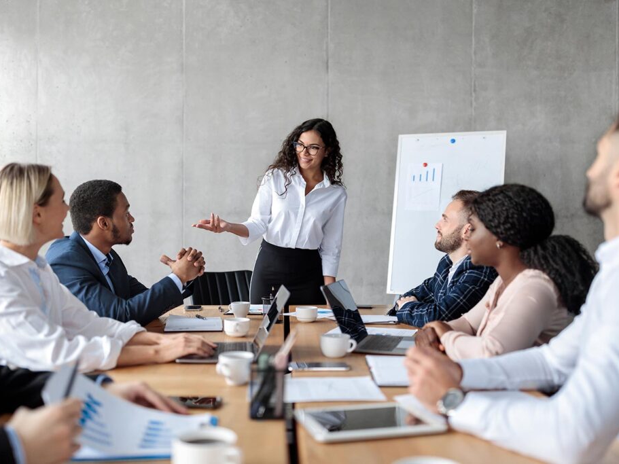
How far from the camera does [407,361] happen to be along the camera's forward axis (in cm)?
149

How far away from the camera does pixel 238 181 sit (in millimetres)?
5523

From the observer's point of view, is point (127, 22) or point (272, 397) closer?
point (272, 397)

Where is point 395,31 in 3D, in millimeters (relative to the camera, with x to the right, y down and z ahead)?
(749, -1755, 5488)

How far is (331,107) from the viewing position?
5.50 meters

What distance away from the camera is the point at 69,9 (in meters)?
5.44

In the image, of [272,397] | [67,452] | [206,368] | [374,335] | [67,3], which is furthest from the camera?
[67,3]

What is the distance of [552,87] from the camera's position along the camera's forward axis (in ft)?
18.1

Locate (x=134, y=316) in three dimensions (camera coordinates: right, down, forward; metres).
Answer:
(-0.73, 0.35, 2.59)

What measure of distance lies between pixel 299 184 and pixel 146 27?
7.89 feet

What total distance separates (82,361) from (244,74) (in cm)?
404

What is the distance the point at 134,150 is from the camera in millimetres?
5486

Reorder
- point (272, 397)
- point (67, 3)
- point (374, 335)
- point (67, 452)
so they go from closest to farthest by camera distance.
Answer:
point (67, 452) < point (272, 397) < point (374, 335) < point (67, 3)

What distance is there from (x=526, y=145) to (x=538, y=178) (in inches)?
12.0

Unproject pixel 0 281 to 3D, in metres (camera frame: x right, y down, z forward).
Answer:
(-0.89, 0.14, 1.78)

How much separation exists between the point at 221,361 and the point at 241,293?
8.29 ft

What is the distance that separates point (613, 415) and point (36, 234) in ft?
5.43

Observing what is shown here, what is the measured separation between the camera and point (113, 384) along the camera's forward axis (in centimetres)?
150

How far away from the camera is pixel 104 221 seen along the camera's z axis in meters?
2.86

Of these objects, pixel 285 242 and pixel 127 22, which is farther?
pixel 127 22

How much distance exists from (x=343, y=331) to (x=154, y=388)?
0.93m

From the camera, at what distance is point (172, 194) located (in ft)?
18.1

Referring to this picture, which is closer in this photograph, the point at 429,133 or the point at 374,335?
the point at 374,335
